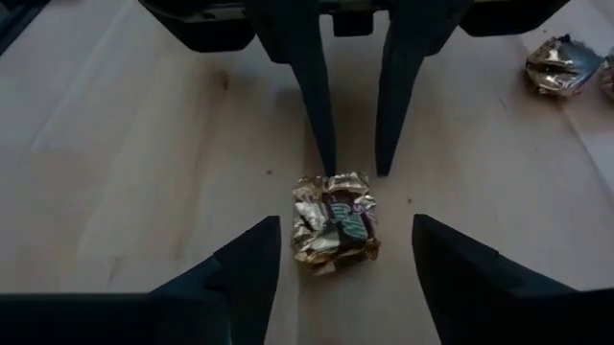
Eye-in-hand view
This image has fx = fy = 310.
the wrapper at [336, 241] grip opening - 3.0 centimetres
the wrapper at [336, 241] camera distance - 10.9 centimetres
